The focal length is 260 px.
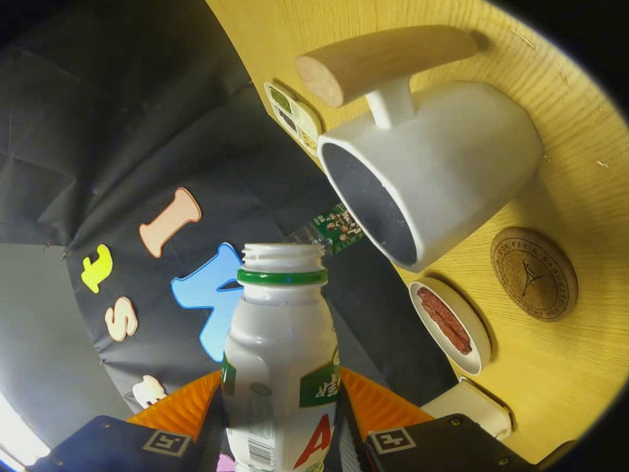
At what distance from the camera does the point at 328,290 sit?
69.9 cm

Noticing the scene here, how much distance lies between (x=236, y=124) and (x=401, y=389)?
3.806 ft

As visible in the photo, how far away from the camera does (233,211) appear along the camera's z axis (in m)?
0.821

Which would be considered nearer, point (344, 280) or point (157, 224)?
point (344, 280)

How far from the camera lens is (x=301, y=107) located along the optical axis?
1.126 feet

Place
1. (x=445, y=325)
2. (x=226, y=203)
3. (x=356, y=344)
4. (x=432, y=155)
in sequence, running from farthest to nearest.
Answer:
(x=226, y=203)
(x=356, y=344)
(x=445, y=325)
(x=432, y=155)

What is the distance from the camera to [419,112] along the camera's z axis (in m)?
0.080

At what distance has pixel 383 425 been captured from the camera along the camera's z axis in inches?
2.75

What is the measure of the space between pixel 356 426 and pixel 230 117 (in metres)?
1.098

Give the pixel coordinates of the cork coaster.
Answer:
(534, 273)

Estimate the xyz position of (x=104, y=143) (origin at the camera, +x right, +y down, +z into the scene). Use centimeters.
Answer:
(-83.3, -47.7, 76.2)

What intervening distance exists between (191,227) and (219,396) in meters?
0.841

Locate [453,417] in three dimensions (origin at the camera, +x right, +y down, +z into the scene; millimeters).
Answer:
(53, 70, 62)

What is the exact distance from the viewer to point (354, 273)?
0.698 m

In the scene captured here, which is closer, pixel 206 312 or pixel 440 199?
pixel 440 199

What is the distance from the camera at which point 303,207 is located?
78.3 cm

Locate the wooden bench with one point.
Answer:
(598, 351)

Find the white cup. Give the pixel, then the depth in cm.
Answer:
[429, 175], 7.9 cm

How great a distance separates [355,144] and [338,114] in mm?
245

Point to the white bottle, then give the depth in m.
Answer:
(281,367), 0.086 m

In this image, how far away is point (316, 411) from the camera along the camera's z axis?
0.291 ft
